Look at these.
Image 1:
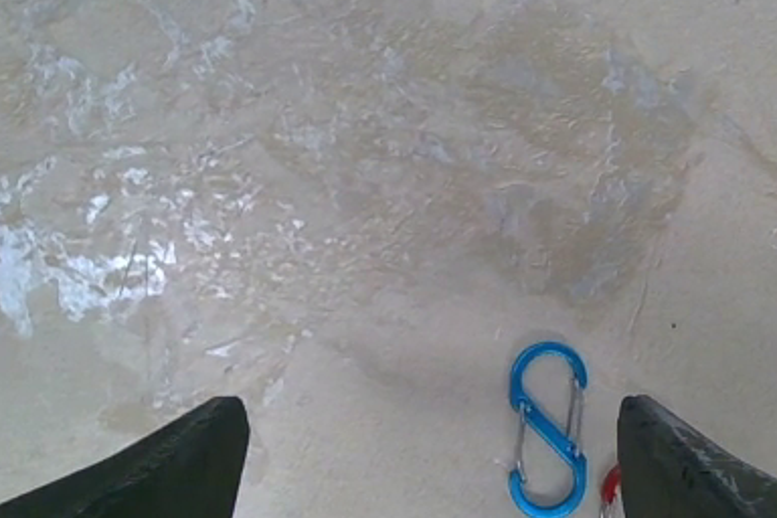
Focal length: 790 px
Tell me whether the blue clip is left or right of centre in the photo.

Right.

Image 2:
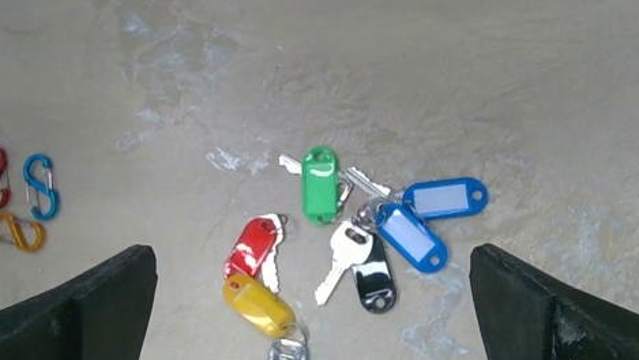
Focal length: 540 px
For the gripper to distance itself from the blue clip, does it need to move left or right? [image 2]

Right.

